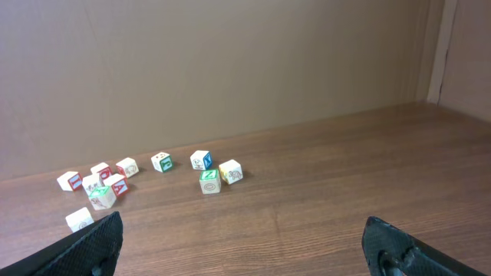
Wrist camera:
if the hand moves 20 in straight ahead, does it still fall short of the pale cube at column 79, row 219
no
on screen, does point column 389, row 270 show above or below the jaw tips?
below
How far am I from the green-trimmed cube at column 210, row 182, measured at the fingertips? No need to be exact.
roughly 34 cm
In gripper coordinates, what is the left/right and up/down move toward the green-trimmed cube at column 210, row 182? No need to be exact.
6 cm to the left and 18 cm down
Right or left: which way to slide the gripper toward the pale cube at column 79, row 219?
left
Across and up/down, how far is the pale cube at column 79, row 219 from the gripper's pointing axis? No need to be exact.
25 cm to the left and 20 cm down
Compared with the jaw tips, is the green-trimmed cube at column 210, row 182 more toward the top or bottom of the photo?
top
